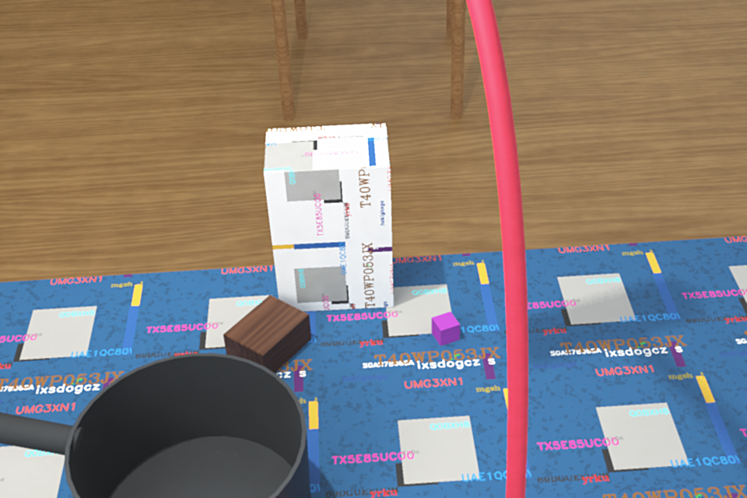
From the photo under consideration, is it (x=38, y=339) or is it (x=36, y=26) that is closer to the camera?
(x=38, y=339)

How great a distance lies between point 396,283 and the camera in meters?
1.01

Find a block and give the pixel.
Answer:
[269, 334]

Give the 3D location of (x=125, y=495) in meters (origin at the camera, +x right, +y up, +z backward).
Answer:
(-0.193, -0.192, -0.821)

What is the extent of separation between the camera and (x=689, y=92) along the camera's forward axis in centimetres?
242.8

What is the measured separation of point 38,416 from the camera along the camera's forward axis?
2.925ft

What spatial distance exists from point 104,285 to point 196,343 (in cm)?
12.9

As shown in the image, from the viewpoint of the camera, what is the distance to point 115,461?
2.688 ft

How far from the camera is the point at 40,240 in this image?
6.811 feet

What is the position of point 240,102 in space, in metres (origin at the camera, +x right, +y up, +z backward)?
(-0.309, 0.342, -2.454)

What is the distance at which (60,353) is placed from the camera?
949 mm

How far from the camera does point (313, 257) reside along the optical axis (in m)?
0.94

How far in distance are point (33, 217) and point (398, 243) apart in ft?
2.45

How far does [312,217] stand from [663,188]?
1.40 m

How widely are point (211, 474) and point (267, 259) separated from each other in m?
1.19

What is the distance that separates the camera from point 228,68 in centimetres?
257.5

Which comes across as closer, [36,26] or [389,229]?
[389,229]

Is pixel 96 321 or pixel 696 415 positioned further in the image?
pixel 96 321
